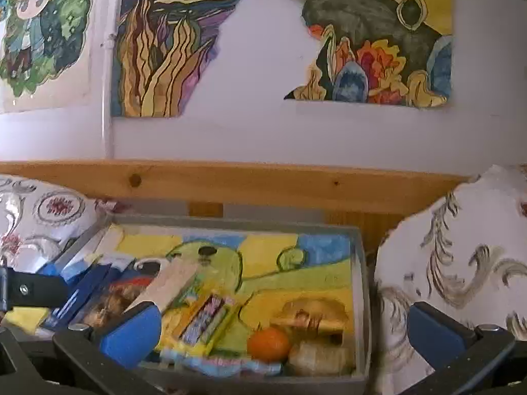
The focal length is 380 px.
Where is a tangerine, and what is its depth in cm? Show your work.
Pixel: (268, 343)
Opposite edges: (246, 344), (292, 344)
Apparent size = 292 - 246 = 46 px
Actual size: about 3.8 cm
Depth = focal length * actual size / apparent size = 380 * 3.8 / 46 = 31.4 cm
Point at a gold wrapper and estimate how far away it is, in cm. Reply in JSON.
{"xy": [315, 315], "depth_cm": 30.0}
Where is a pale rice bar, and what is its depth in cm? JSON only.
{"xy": [170, 282], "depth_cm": 37.4}
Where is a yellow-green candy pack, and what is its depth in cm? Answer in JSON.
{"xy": [206, 323], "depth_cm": 33.8}
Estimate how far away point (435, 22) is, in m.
0.47
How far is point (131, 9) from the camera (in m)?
0.53
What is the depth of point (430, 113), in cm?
50.7
